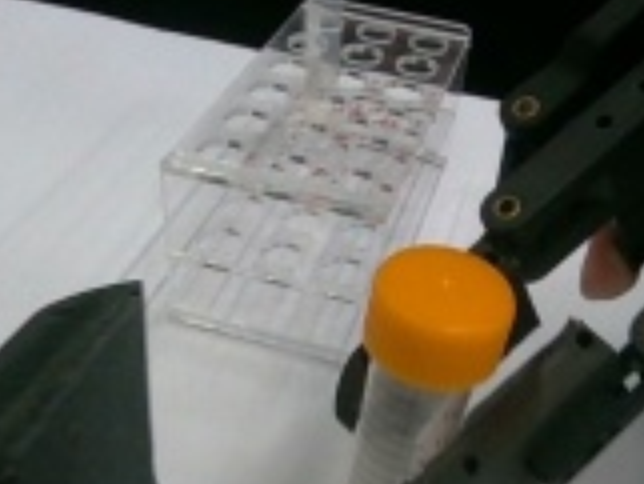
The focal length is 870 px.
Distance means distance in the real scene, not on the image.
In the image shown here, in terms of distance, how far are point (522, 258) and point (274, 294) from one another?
193 millimetres

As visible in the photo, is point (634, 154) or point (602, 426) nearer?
point (602, 426)

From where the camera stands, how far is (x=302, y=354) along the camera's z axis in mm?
329

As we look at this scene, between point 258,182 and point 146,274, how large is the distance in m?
0.090

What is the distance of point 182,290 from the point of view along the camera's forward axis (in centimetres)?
35.3

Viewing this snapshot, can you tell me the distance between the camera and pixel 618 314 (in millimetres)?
361

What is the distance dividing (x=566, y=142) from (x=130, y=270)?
0.770ft

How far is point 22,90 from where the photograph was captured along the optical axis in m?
0.471

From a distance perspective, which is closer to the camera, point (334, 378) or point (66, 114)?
point (334, 378)

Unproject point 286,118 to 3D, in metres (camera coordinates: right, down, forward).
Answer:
(-0.013, -0.046, 0.331)

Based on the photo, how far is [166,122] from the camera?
0.459 metres

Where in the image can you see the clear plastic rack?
(310, 162)

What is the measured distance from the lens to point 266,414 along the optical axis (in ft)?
0.997

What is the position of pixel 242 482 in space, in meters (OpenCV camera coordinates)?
(-0.026, 0.079, 0.280)

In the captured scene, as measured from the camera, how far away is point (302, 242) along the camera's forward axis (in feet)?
1.058

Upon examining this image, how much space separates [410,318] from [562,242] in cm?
6.4

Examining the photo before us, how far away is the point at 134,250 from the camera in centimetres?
37.2
